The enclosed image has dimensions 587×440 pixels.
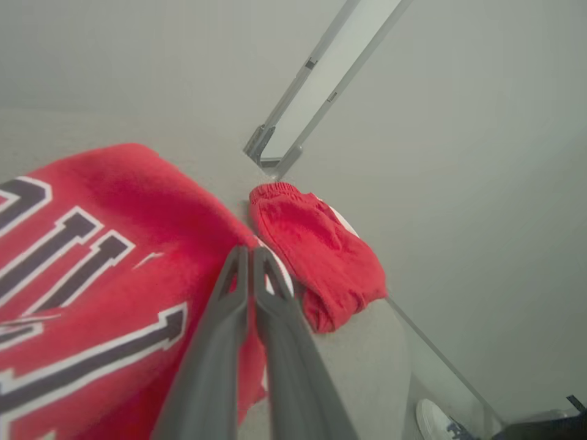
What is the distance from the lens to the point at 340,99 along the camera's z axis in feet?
3.449

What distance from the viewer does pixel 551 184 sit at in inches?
33.97

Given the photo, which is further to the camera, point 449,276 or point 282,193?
point 449,276

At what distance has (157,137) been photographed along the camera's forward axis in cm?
36.0

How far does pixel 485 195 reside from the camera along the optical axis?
93.3 centimetres

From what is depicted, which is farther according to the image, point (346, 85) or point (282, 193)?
point (346, 85)

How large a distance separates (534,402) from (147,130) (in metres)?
1.291

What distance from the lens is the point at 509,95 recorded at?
2.819 ft

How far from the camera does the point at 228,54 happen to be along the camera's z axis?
0.752 m

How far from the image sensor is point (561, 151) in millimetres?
839

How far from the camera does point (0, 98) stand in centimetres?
44.7

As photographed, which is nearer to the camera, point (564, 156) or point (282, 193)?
point (282, 193)

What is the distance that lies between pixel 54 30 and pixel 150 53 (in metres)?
0.184

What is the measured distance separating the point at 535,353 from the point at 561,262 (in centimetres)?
29.6

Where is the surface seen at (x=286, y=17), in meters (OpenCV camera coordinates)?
(-0.019, -0.529, 0.799)

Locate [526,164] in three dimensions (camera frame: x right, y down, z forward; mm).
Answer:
(629, -151, 878)

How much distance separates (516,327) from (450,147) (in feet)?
1.932
